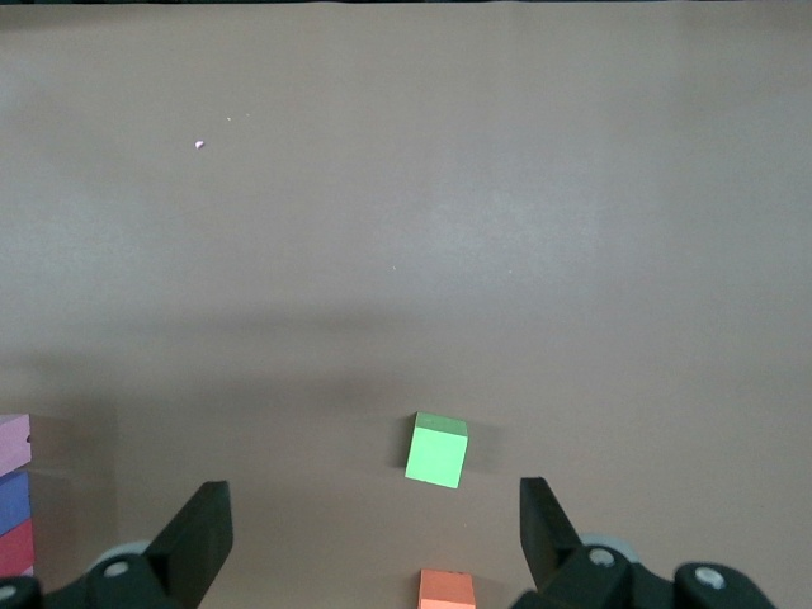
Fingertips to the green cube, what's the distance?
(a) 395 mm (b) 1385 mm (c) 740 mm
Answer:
a
